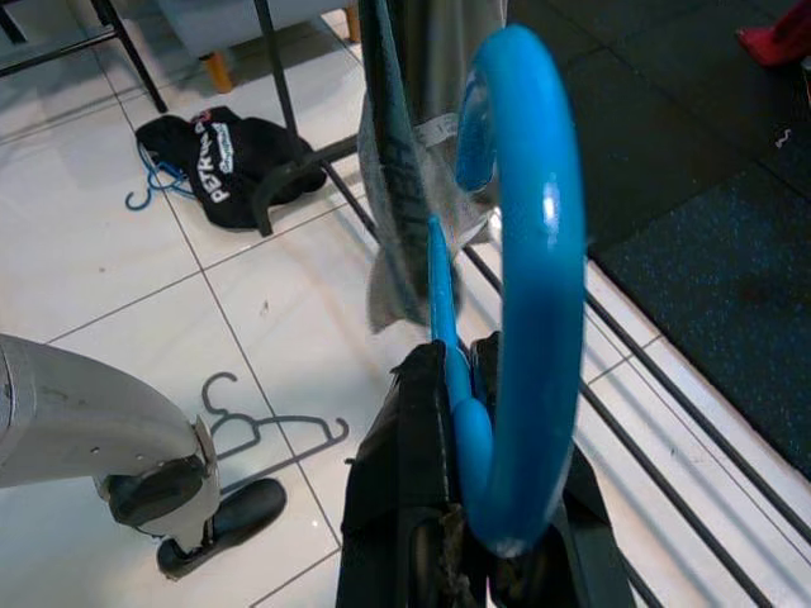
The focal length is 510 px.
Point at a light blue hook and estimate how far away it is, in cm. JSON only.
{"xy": [516, 132], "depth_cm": 5.2}
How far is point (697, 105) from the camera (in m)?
1.10
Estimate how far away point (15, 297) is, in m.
0.94
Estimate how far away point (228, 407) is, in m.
0.83
